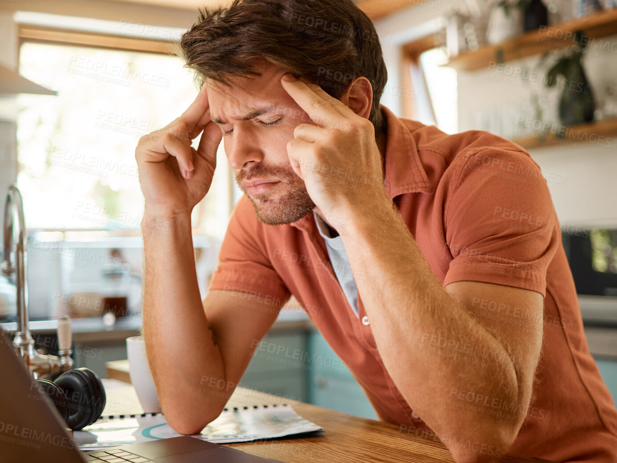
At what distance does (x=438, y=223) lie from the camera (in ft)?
3.60

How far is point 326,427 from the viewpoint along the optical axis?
1023 millimetres

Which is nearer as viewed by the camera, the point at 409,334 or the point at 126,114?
the point at 409,334

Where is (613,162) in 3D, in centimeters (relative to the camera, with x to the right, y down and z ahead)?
(136, -31, 295)

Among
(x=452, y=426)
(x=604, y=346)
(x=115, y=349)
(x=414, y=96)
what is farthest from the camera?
(x=414, y=96)

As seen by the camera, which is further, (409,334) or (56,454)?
(409,334)

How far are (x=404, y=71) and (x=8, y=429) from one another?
3.82m

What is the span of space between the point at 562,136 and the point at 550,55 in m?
0.40

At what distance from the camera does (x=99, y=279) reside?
382 centimetres

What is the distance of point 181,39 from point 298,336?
2171 millimetres

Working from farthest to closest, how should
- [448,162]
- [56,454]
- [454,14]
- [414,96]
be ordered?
[414,96] > [454,14] > [448,162] > [56,454]

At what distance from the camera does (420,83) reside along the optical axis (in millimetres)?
4226

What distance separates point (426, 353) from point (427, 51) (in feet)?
11.9

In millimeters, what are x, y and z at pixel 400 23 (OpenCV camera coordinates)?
(571, -1291, 4038)

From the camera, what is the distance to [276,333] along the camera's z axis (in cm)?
314

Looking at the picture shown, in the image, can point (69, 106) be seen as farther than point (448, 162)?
Yes

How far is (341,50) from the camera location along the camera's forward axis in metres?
1.18

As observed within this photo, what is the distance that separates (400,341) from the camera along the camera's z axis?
829 mm

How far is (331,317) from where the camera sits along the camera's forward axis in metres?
1.33

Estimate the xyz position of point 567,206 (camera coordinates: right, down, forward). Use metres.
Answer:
(1.24, -0.12, 3.14)

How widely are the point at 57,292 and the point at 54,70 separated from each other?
1312 mm

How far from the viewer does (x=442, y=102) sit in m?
4.10

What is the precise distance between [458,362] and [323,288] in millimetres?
536
